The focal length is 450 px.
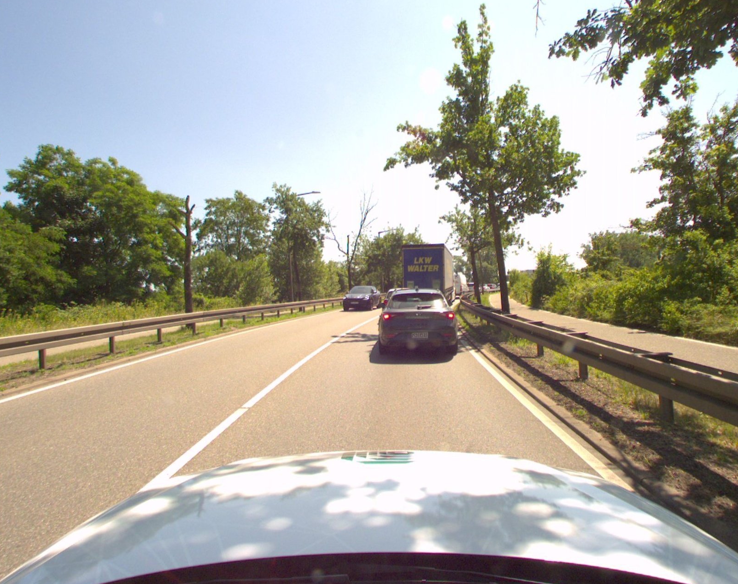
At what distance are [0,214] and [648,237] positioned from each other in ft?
103

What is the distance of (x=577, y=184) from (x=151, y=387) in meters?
14.8

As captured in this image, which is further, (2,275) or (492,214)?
(2,275)

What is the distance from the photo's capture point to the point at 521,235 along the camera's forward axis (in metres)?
25.6

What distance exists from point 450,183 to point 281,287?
87.4 feet

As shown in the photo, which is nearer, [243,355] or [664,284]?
[243,355]

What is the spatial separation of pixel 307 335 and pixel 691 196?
11424 millimetres

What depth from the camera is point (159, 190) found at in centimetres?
3272

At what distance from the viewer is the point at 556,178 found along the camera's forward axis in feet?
46.4

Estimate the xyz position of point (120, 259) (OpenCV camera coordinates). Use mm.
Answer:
(-19384, -2487, 35041)

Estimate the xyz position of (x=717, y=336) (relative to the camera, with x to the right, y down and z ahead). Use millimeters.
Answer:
(6878, 848, 8781)

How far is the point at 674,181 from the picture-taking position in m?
11.9

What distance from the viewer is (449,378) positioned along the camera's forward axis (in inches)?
281

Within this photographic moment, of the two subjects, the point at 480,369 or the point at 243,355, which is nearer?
the point at 480,369

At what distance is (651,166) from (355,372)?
11.0m

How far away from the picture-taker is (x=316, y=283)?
43629mm

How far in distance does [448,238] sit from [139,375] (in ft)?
65.1

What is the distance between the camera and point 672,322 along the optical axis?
10.2 metres

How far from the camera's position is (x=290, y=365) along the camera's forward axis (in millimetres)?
8673

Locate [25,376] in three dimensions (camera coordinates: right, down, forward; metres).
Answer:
(-5.85, 1.41, 7.70)

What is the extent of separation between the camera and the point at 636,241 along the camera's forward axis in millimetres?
14986

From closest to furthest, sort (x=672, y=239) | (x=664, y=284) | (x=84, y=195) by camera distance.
(x=664, y=284)
(x=672, y=239)
(x=84, y=195)

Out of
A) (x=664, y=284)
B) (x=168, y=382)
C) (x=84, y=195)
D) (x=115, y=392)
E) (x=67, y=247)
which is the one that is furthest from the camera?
(x=84, y=195)
